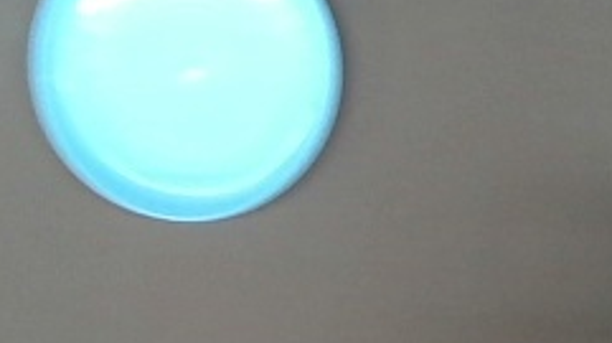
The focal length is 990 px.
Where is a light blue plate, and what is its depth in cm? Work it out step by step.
Position in the image: (184, 41)
Endpoints: (29, 66), (341, 66)
Size in the image = 341 - 29 = 312 px
Physical size ≈ 19.1 cm
Distance = focal length · physical size / size in the image = 990 · 19.1 / 312 = 60.6 cm
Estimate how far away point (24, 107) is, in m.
0.62
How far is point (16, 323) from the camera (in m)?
0.65
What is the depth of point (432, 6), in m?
0.60
